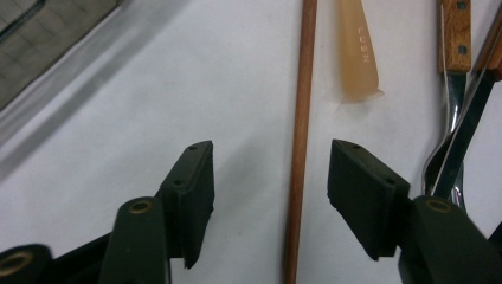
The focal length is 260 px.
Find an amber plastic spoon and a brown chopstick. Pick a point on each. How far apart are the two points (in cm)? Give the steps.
Amber plastic spoon: at (356, 53), depth: about 13.3 cm
Brown chopstick: at (300, 142), depth: about 14.0 cm
Offset in the image plane: about 5.4 cm
Depth offset = 14.0 - 13.3 = 0.7 cm
Distance = sqrt(offset in the image plane^2 + depth offset^2) = sqrt(5.4^2 + 0.7^2) = 5.4 cm
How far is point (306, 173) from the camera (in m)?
0.139
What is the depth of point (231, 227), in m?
0.133
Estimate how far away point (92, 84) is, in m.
0.134
